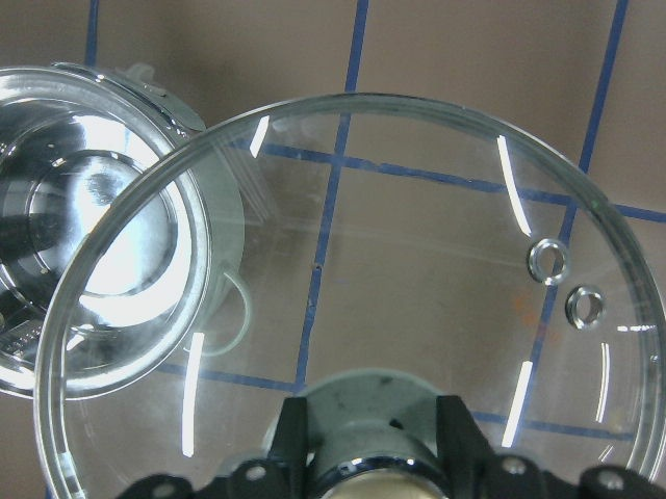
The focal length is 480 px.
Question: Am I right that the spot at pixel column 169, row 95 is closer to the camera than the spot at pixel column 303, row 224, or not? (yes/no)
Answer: yes

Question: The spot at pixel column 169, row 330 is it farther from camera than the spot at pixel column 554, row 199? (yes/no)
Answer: no

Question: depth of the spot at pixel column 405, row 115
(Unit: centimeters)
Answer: 18.6

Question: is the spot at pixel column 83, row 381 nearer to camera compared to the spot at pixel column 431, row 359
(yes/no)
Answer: yes

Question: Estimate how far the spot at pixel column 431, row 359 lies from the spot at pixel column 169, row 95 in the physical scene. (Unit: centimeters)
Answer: 34.7

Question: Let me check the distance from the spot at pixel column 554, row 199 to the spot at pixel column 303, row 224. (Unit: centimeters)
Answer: 23.3

